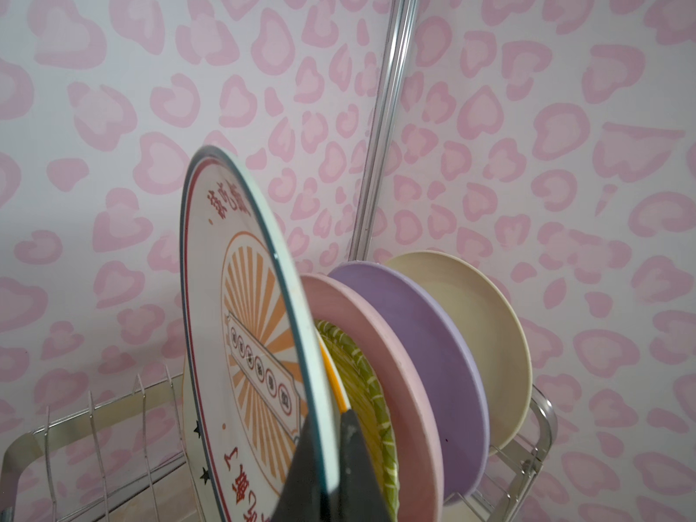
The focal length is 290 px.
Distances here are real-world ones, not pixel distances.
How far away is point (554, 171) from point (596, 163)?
46 millimetres

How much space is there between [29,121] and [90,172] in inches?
2.45

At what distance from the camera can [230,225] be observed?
6.11 inches

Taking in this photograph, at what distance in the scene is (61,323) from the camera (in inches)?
13.53

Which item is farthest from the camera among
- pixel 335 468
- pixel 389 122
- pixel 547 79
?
pixel 389 122

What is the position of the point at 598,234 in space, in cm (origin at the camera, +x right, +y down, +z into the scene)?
(35.1, -3.5, 44.1)

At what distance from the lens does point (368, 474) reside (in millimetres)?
69

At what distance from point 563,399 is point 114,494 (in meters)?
0.782

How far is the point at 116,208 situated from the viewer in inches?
13.59

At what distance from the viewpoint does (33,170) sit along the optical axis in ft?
0.920

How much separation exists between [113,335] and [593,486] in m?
0.785

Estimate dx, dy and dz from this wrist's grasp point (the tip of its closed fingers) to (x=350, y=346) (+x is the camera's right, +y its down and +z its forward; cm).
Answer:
(0.8, -0.4, 8.0)

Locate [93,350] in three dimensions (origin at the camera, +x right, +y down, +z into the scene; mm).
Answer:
(-358, 117, 381)

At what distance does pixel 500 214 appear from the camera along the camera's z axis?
51.8 centimetres

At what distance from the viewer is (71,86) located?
28.0 centimetres

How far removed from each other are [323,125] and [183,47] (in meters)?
0.243

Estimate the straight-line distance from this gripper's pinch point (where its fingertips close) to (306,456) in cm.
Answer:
2.4

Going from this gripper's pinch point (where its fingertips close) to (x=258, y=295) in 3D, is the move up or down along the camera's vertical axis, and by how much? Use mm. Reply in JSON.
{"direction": "up", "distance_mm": 35}

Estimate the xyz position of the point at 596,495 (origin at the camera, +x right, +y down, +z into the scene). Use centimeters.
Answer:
(40.3, 35.7, 50.7)

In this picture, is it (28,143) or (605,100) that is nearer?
(28,143)

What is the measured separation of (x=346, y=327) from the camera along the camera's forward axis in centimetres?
18.1

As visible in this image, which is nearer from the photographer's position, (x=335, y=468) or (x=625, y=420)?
(x=335, y=468)

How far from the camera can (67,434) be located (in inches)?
8.56

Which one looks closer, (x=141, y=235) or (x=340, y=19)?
(x=141, y=235)

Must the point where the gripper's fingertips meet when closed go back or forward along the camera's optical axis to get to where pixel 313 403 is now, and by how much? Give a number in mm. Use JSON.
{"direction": "back", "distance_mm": 29}

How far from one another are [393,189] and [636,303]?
0.415 meters

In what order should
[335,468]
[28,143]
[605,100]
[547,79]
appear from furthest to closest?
[547,79] → [605,100] → [28,143] → [335,468]
